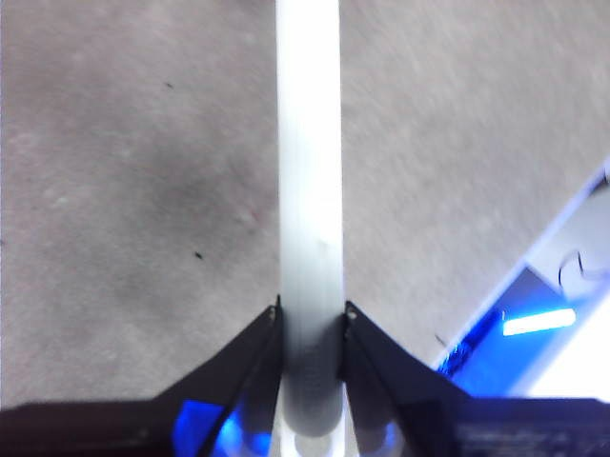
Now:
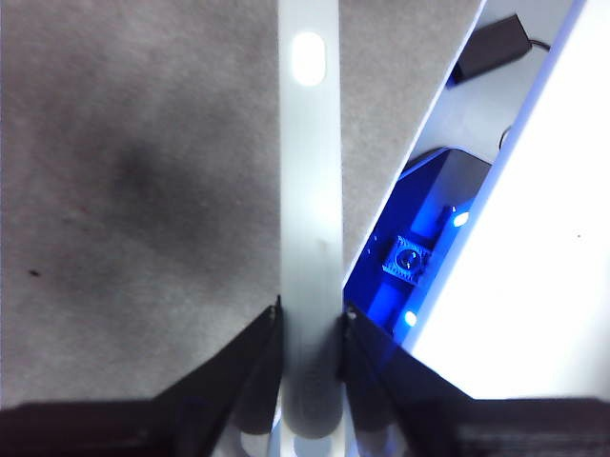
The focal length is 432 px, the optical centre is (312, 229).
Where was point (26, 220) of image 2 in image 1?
[205, 210]
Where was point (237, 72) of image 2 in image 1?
[408, 141]
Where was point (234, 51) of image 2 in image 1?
[410, 125]
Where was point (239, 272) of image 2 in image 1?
[367, 306]
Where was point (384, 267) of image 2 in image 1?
hidden
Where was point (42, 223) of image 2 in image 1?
[217, 216]
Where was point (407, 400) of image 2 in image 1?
on the gripper
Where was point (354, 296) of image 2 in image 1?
hidden
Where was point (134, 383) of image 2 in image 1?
hidden
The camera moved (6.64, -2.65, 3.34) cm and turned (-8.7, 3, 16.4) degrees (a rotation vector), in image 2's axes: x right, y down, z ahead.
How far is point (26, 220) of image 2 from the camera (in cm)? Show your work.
In image 1: (205, 210)
Lens distortion: small
With the camera's turn undone = (205, 210) rotated by (8.7, -3, -16.4) degrees = (169, 179)
Disparity in x = 169 - 26 = 143 px
Pixels from centre = 169 - 312 = -143 px
Depth = (focal length * move right - pixels from centre * move ahead) / disparity = (432 * 6.64 - (-143) * 3.34) / 143 = (2868.48 - (-477.62)) / 143 = 3346.1 / 143 = 23.4 cm
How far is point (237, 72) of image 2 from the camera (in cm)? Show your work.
In image 1: (408, 141)
Lens distortion: small
With the camera's turn undone = (408, 141) rotated by (8.7, -3, -16.4) degrees = (349, 50)
Disparity in x = 349 - 237 = 112 px
Pixels from centre = 349 - 312 = 37 px
Depth = (focal length * move right - pixels from centre * move ahead) / disparity = (432 * 6.64 - 37 * 3.34) / 112 = (2868.48 - 123.58) / 112 = 2744.9 / 112 = 24.5 cm
